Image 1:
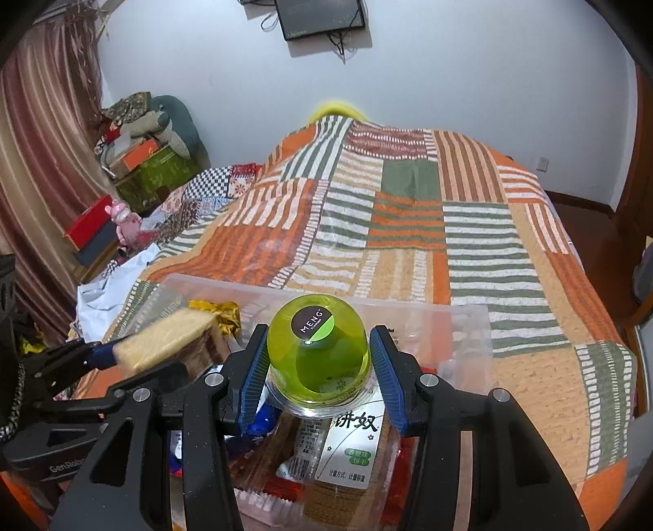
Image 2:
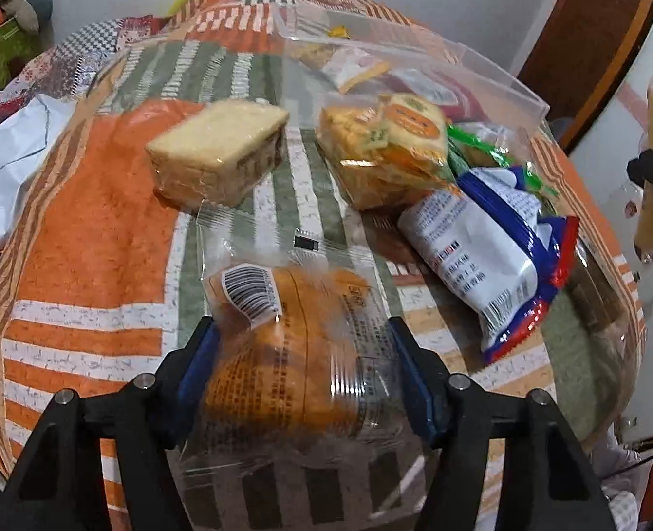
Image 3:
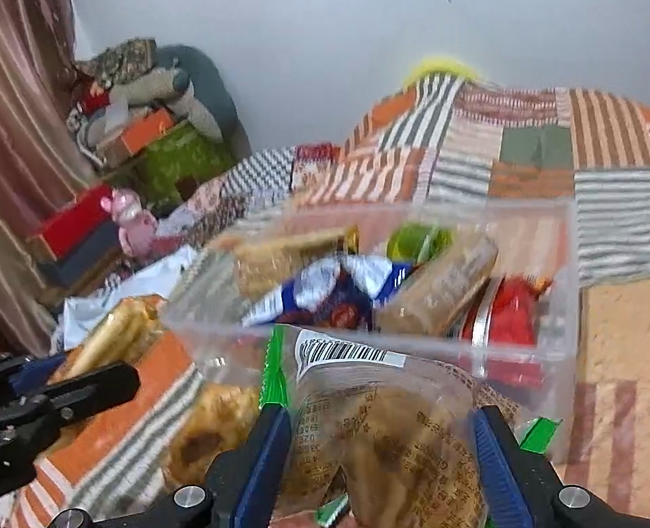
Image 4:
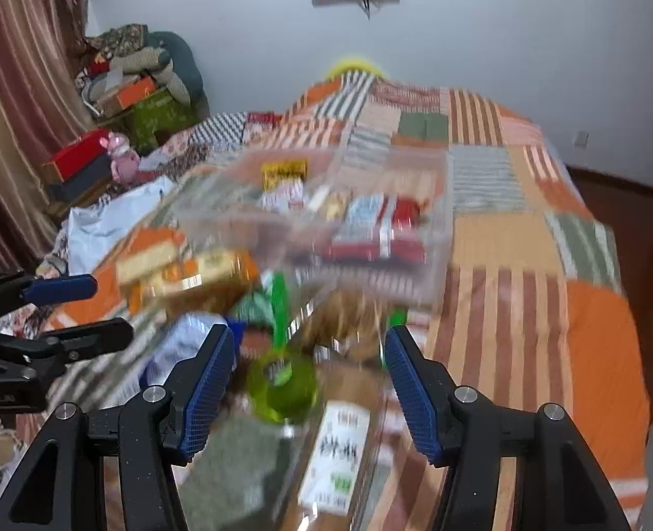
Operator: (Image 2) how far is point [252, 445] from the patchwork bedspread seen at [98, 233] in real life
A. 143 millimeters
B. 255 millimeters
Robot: A. 143 millimeters
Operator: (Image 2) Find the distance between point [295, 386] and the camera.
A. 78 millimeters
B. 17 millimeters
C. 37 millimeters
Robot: A. 78 millimeters
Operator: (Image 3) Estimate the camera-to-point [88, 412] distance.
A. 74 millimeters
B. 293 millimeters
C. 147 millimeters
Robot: C. 147 millimeters
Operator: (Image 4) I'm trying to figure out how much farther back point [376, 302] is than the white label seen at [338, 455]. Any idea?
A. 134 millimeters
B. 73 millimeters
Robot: B. 73 millimeters
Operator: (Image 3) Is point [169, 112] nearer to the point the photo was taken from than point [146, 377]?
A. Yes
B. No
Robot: B. No
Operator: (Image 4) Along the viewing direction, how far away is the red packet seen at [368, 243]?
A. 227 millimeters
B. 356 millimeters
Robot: A. 227 millimeters
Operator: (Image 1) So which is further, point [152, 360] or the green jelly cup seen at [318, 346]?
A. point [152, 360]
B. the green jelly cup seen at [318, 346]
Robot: A. point [152, 360]
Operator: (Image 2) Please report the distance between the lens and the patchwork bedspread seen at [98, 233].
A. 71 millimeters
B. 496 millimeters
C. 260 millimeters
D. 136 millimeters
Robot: D. 136 millimeters
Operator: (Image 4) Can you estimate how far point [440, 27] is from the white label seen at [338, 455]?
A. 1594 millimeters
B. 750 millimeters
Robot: A. 1594 millimeters
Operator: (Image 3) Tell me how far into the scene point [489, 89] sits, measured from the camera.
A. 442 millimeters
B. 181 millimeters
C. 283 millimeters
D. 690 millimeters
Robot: D. 690 millimeters
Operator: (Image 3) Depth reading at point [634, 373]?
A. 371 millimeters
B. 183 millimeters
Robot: B. 183 millimeters
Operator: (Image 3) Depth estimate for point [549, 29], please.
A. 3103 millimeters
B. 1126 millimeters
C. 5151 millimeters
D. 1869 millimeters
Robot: B. 1126 millimeters
